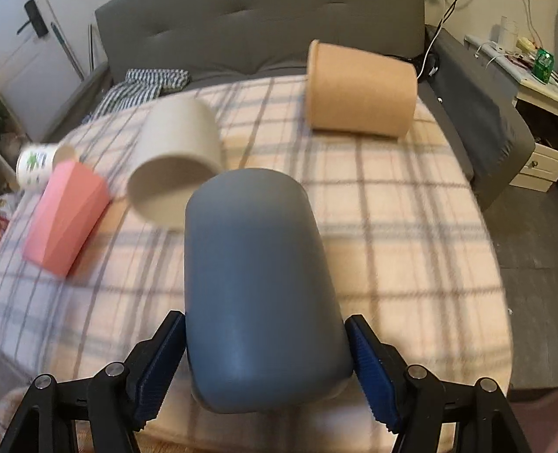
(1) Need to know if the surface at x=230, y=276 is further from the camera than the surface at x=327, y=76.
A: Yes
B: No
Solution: B
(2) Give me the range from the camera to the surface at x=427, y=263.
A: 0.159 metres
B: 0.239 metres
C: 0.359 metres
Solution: A
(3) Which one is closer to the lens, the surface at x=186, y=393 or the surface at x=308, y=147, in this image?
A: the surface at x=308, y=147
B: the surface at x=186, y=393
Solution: B
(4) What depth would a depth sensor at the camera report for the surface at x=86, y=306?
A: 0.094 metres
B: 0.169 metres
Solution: B
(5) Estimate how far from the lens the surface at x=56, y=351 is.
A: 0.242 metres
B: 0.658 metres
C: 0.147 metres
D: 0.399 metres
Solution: C
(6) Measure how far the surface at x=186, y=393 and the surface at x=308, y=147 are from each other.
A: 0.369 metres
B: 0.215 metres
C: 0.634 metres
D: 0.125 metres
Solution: B
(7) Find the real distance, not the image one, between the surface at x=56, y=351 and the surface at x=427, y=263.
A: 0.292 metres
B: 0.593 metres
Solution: A
